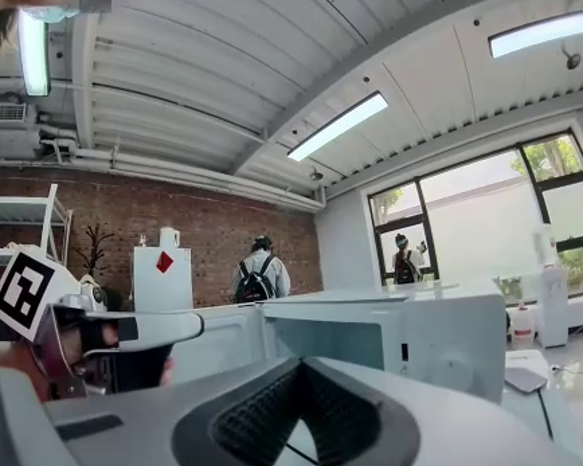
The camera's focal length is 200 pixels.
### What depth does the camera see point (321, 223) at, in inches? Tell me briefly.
Point (321, 223) has a depth from the camera of 146.7 in.

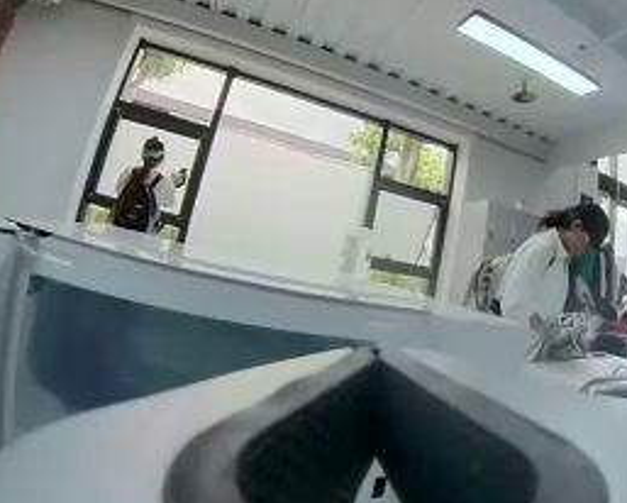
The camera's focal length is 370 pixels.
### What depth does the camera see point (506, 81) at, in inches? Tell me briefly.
Point (506, 81) has a depth from the camera of 103.4 in.

